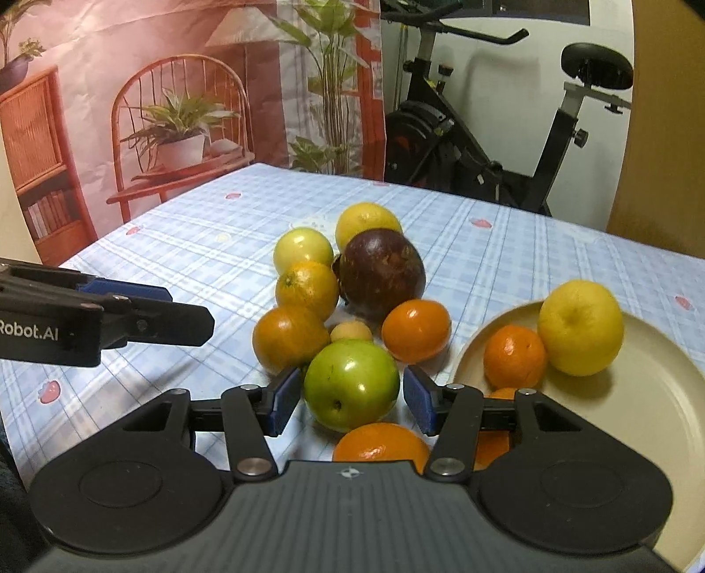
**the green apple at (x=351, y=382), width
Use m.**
~0.041 m.

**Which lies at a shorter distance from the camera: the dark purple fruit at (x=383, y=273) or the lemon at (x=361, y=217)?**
The dark purple fruit.

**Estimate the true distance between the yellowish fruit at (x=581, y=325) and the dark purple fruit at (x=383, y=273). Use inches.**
~4.7 in.

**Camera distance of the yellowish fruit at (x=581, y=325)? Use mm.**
~138 mm.

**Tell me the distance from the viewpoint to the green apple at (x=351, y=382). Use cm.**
~12.5 cm.

